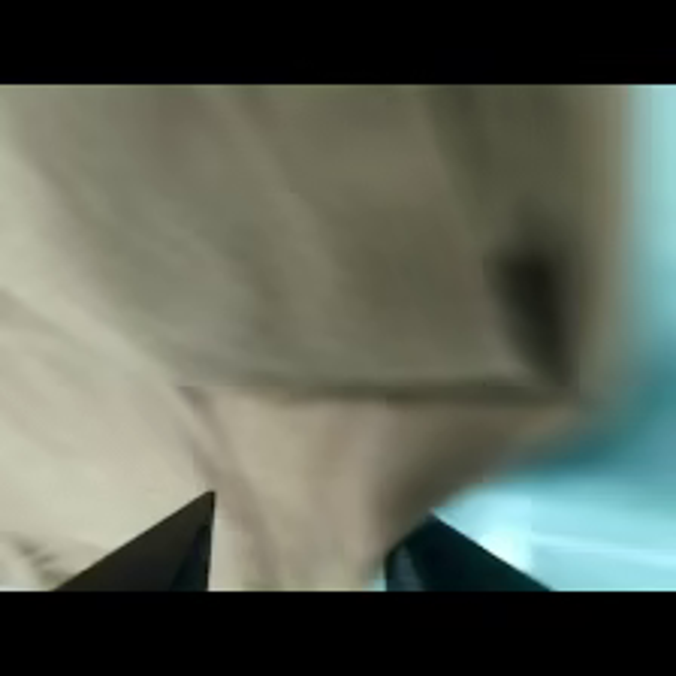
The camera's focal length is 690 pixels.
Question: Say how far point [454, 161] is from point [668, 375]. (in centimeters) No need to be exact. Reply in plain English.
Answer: The distance separating point [454, 161] and point [668, 375] is roughly 5 cm.

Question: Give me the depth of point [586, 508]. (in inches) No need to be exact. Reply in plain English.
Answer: In camera coordinates, point [586, 508] has a depth of 6 in.

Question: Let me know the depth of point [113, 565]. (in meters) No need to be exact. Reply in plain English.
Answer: Point [113, 565] has a depth from the camera of 0.14 m.

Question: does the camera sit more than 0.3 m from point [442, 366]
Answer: no

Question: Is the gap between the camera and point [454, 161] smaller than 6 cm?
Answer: no

